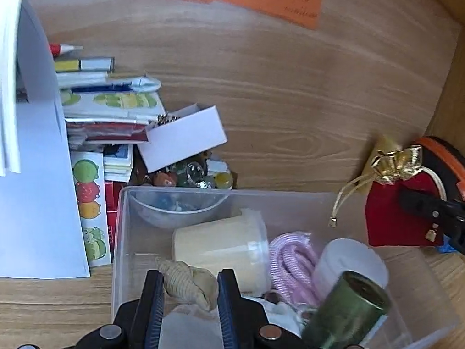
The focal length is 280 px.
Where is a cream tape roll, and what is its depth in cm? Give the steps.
Pixel: (220, 243)
Edges: (173, 258), (268, 251)
Span in pixels = √((268 - 173)² + (258 - 251)²) = 95 px
Actual span ≈ 6.7 cm
Distance from the camera = focal length × actual span / span in pixels = 280 × 6.7 / 95 = 19.7 cm
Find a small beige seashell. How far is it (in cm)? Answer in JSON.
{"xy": [185, 285], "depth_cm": 12.0}
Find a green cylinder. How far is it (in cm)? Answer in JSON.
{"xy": [348, 315], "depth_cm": 13.4}
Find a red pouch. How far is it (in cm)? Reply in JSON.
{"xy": [391, 218], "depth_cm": 19.7}
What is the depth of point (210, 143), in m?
0.234
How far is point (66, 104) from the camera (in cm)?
15.8
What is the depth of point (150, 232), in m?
0.249
